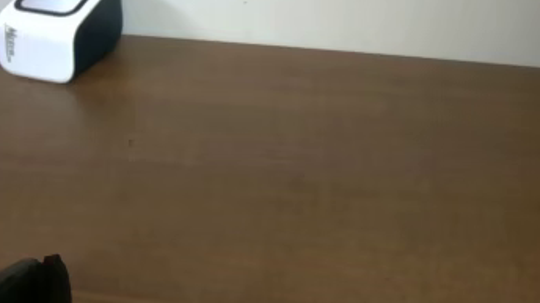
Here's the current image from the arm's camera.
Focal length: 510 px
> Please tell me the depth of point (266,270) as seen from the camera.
Looks like 327 millimetres.
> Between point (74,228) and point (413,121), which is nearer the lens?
Point (74,228), I think.
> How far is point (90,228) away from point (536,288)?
About 293 millimetres, straight-line.
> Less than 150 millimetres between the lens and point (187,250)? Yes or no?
no
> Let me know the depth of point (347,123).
Depth: 477 millimetres.
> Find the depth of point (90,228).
Roughly 356 millimetres.
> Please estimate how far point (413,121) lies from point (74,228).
It's about 309 millimetres.
